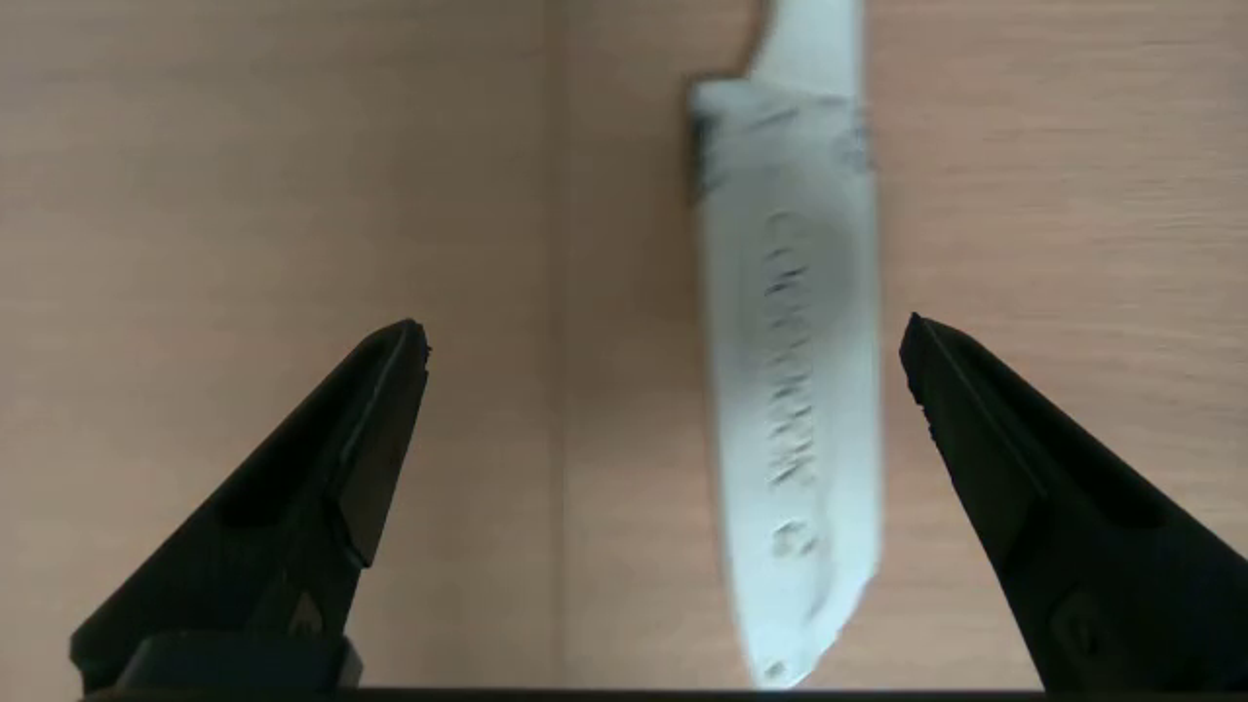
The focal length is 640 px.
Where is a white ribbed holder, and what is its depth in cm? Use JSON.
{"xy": [790, 260], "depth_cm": 17.7}
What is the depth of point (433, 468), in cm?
19.1
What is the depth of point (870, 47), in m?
0.19
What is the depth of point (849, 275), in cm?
18.3
